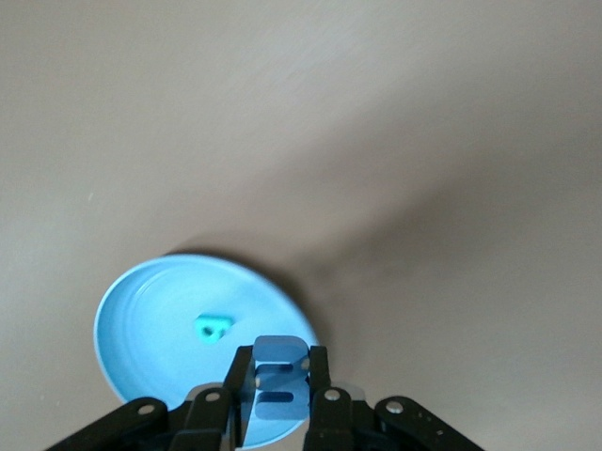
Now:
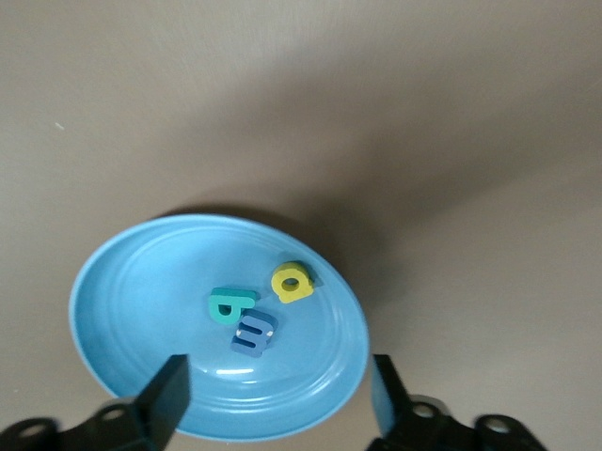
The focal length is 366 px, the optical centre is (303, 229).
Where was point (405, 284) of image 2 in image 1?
[349, 311]
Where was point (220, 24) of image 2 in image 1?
[192, 125]
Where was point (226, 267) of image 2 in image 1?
[206, 296]
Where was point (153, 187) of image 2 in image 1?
[153, 236]
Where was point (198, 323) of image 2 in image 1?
[189, 343]
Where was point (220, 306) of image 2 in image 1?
[204, 329]
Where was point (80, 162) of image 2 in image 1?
[104, 219]
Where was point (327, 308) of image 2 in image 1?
[285, 331]
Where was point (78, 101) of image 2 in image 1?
[103, 178]
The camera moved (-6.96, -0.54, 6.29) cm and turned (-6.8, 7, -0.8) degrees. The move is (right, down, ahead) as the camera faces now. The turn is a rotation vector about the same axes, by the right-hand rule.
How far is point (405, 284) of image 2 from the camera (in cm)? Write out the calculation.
In image 1: (349, 311)
Lens distortion: small
With the camera's turn undone = (349, 311) rotated by (6.8, -7, 0.8) degrees = (303, 266)
Parallax in x = 303 − 405 = -102 px
Pixels from centre = 303 − 303 = 0 px
Depth = (focal length × move right − pixels from centre × move ahead) ÷ parallax = (366 × (-6.96) − 0 × 6.29) ÷ (-102) = (-2547.36 − 0) ÷ (-102) = -2547.36 ÷ (-102) = 25.0 cm
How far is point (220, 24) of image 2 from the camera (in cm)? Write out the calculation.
In image 1: (192, 125)
Lens distortion: small
With the camera's turn undone = (192, 125) rotated by (6.8, -7, 0.8) degrees = (137, 68)
Parallax in x = 137 − 220 = -83 px
Pixels from centre = 137 − 303 = -166 px
Depth = (focal length × move right − pixels from centre × move ahead) ÷ parallax = (366 × (-6.96) − (-166) × 6.29) ÷ (-83) = (-2547.36 − (-1044.14)) ÷ (-83) = -1503.22 ÷ (-83) = 18.1 cm
